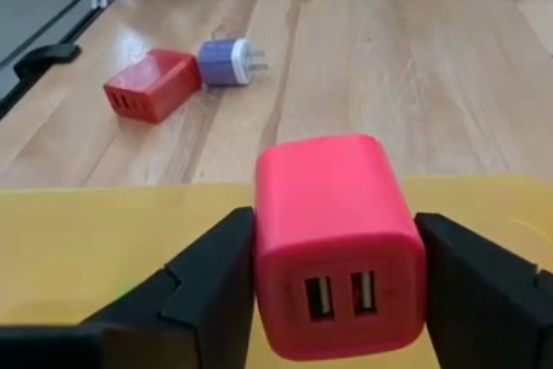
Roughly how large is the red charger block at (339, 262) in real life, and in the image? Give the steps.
Actual size ~ 4.9 cm
Edge pixels: (329, 137), (347, 356)
Size in pixels = sqrt((347 - 329)**2 + (356 - 137)**2) = 220 px
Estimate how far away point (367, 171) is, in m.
0.10
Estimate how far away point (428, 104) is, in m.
0.31
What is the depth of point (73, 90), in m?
0.40
